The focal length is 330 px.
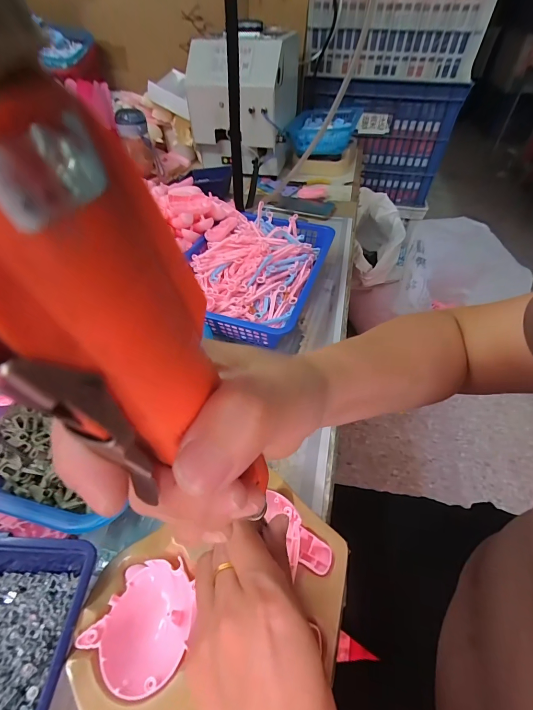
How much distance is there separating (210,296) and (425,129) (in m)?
1.150

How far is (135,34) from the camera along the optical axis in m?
0.858

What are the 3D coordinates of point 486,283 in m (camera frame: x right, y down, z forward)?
(0.833, -0.272, 1.243)

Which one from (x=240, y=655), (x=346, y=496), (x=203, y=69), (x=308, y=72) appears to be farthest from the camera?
(x=308, y=72)

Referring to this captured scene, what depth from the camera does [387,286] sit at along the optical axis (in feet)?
3.881

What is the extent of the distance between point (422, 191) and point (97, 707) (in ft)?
5.231

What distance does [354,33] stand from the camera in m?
0.917

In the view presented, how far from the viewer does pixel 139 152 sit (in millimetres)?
799

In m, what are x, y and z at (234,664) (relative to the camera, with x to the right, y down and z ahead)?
(-0.016, 0.154, 0.163)

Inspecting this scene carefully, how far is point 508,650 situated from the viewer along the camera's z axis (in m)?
0.239

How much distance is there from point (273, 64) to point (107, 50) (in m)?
0.459

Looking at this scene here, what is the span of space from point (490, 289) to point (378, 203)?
0.552 m

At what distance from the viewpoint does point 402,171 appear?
128.4 centimetres

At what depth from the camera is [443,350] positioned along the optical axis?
0.268 m

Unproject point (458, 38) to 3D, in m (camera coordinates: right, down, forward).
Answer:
(0.536, -0.885, 0.916)

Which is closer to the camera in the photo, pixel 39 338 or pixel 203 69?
pixel 39 338

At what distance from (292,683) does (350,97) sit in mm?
1361

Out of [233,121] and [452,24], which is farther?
[452,24]

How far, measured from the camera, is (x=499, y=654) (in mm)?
245

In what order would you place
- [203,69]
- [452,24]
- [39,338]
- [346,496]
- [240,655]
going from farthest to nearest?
[452,24]
[203,69]
[346,496]
[240,655]
[39,338]

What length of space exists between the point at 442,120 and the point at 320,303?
1.037 meters

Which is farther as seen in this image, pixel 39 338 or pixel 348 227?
pixel 348 227

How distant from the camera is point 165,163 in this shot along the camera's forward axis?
87.3cm
